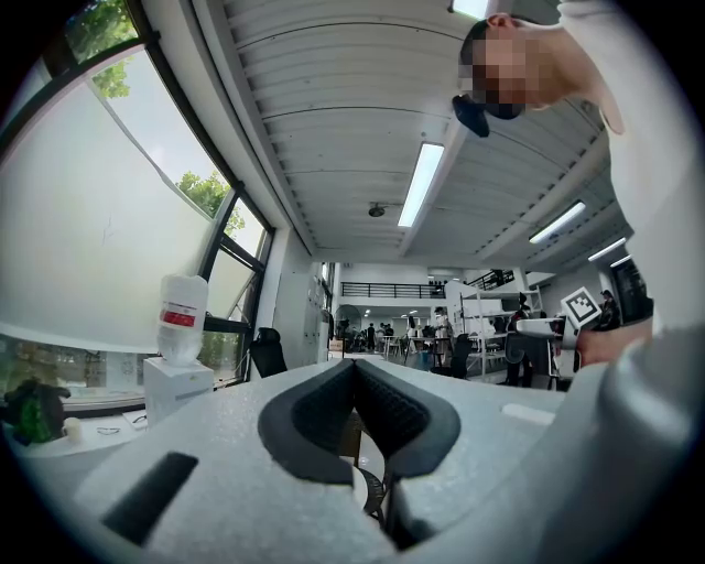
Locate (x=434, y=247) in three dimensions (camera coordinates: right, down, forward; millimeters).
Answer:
(1759, -616, 3295)

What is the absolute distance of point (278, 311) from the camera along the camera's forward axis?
6.534ft

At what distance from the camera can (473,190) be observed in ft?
5.828

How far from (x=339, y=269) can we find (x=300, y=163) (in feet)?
11.439

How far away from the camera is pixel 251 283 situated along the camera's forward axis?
6.763 ft

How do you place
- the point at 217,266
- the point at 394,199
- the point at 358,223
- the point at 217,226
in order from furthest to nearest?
the point at 358,223 → the point at 394,199 → the point at 217,266 → the point at 217,226

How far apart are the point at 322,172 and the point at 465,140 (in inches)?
63.88

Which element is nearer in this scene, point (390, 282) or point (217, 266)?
point (217, 266)

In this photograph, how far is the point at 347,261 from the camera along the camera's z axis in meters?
3.498

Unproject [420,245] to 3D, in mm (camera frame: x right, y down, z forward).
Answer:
(1409, -643, 3253)

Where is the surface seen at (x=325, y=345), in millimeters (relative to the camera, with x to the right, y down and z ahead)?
(-498, 1298, 2936)

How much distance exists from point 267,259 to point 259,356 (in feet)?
4.586

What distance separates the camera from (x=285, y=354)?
1811 millimetres

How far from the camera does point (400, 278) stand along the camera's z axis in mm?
4774

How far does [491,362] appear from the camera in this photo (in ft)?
8.997

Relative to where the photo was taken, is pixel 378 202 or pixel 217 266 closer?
pixel 217 266

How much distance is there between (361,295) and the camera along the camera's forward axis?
475.7 cm

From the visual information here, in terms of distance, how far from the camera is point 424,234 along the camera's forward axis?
2879mm

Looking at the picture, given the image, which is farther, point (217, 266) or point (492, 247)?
point (492, 247)

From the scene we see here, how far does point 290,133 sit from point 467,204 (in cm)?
245.5

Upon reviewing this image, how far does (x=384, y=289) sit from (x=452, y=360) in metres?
2.630

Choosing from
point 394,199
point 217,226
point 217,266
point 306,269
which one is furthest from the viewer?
point 306,269

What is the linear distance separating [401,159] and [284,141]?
125.8 cm
